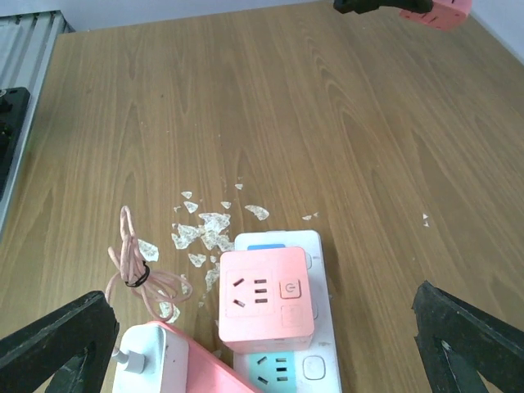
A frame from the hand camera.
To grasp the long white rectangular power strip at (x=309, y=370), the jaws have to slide right.
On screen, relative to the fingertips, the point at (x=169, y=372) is lower.
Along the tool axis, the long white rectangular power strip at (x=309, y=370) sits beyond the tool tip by 8.2 cm.
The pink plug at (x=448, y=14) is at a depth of 34.3 cm.
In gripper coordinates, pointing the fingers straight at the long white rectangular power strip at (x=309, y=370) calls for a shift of 3.4 cm to the right and 14.4 cm down.
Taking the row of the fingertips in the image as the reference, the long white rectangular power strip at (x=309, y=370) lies below it.
